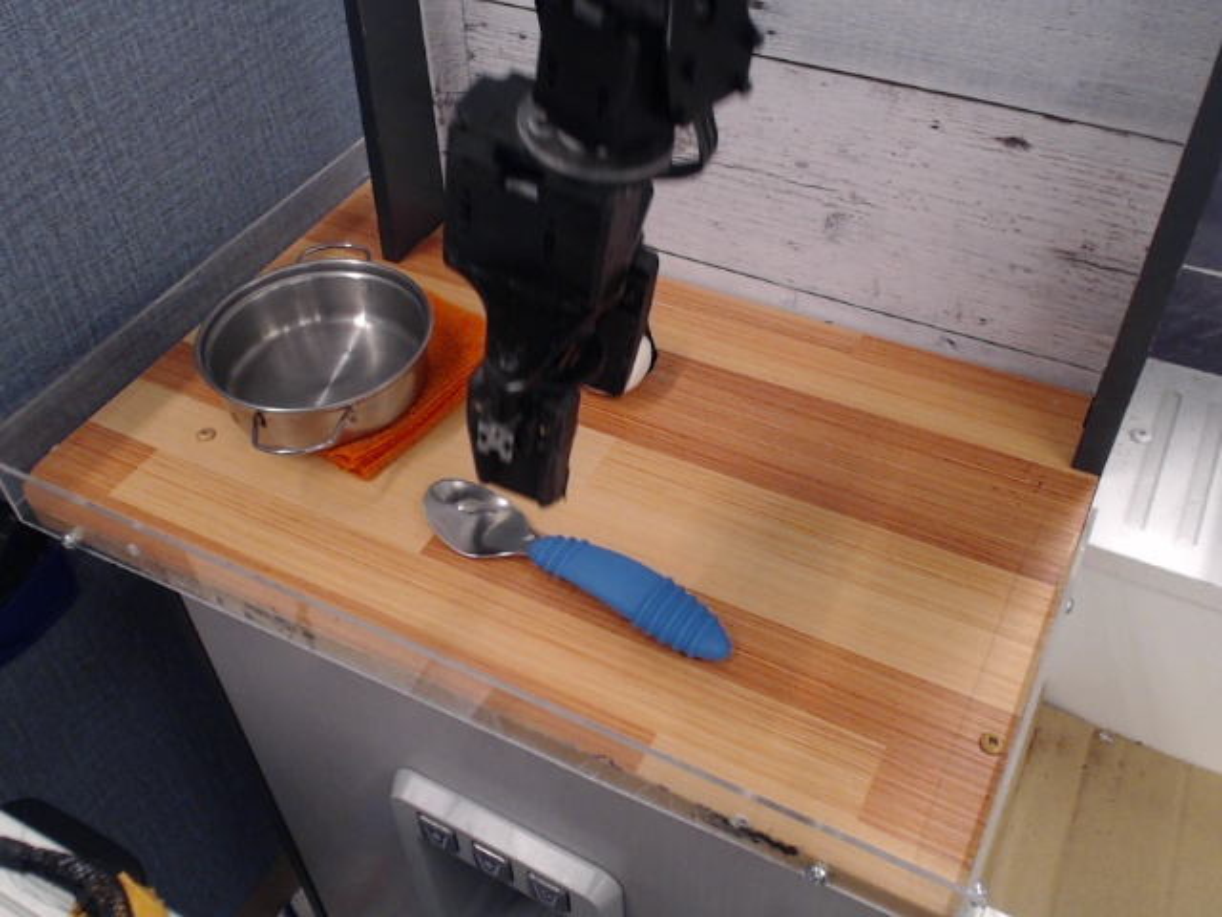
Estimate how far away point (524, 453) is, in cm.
33.4
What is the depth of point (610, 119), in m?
0.272
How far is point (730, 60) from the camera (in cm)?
27.8
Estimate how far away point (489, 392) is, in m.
0.309
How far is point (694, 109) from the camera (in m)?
0.278
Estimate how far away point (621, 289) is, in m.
0.320
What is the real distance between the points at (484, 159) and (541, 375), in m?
0.057
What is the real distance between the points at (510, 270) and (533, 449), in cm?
4.9
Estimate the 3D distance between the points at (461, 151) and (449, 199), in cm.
1.6
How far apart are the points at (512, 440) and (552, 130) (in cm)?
7.9
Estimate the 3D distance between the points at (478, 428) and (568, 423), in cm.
2.7
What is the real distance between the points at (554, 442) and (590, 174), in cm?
7.3
